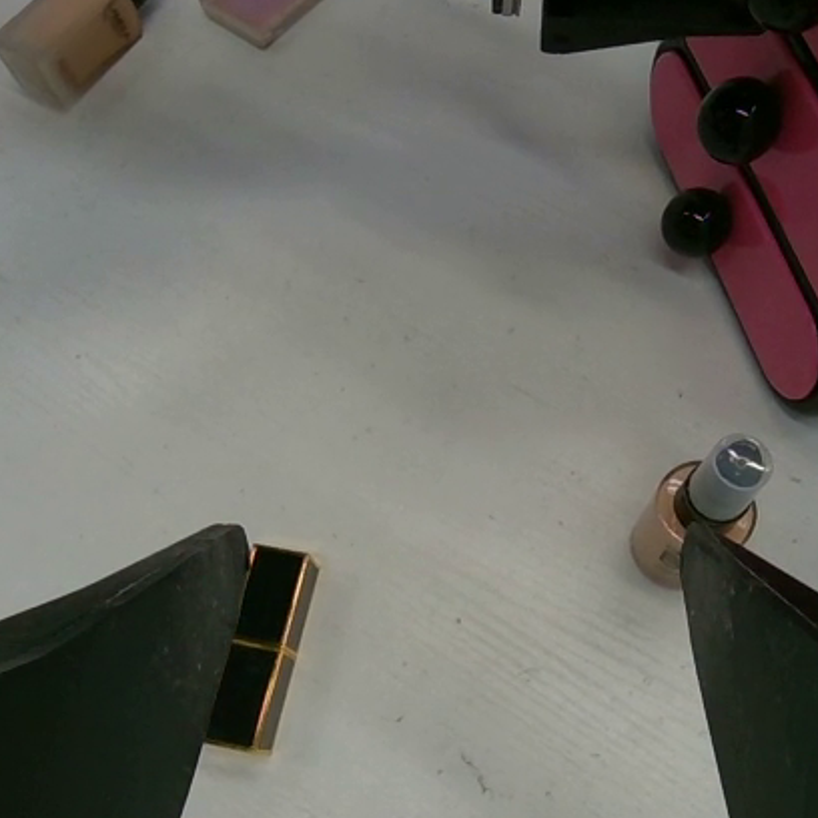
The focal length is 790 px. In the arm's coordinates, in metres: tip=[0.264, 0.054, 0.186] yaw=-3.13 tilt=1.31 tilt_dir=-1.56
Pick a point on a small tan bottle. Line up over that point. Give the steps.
Small tan bottle: pixel (79, 27)
Where the gripper would land: (471, 681)
Error right in the picture ≈ -0.206 m
Error up in the picture ≈ 0.313 m
Picture right, in the arm's axes = (cos(yaw), sin(yaw)) = (cos(-3.13), sin(-3.13)) = (-1.000, -0.012)
Picture up, in the arm's axes = (-sin(yaw), cos(yaw)) = (0.012, -1.000)
Move = error right · picture right + error up · picture up = -0.206 · (-1.000, -0.012) + 0.313 · (0.012, -1.000) = (0.210, -0.311) m
Goal = tip + move = (0.264, 0.054) + (0.210, -0.311) = (0.474, -0.257) m
Length of the move = √(0.210² + (-0.311)²) = 0.375 m
Lined up to begin with (within 0.02 m)? 0.375 ≥ 0.02, so no
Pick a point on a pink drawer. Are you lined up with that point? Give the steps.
Pink drawer: pixel (760, 285)
Where the gripper would land: (471, 681)
Error right in the picture ≈ 0.118 m
Error up in the picture ≈ 0.156 m
Picture right, in the arm's axes = (cos(yaw), sin(yaw)) = (cos(-3.13), sin(-3.13)) = (-1.000, -0.012)
Picture up, in the arm's axes = (-sin(yaw), cos(yaw)) = (0.012, -1.000)
Move = error right · picture right + error up · picture up = 0.118 · (-1.000, -0.012) + 0.156 · (0.012, -1.000) = (-0.116, -0.157) m
Goal = tip + move = (0.264, 0.054) + (-0.116, -0.157) = (0.148, -0.103) m
Length of the move = √((-0.116)² + (-0.157)²) = 0.195 m
Lined up (within 0.02 m)? 0.195 ≥ 0.02, so no
